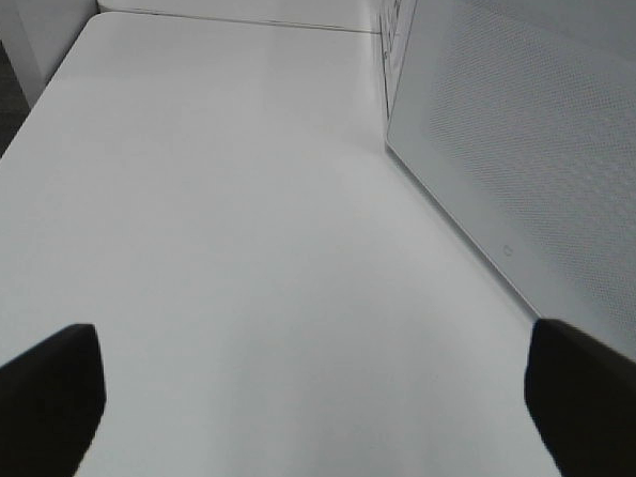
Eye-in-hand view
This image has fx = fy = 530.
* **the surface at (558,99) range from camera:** 32.5 centimeters
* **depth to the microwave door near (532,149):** 35.5 centimeters
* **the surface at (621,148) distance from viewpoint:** 29.6 centimeters
